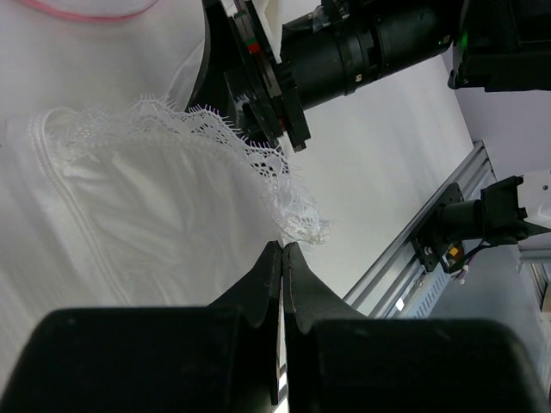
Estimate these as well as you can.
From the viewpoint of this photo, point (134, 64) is 27.6 cm away.
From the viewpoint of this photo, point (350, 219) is 42.5 cm away.
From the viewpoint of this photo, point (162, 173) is 21.8 cm away.
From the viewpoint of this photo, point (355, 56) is 20.5 cm away.
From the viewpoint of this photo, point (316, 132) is 40.7 cm away.
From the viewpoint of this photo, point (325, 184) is 40.3 cm away.
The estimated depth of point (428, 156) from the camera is 58.5 cm.
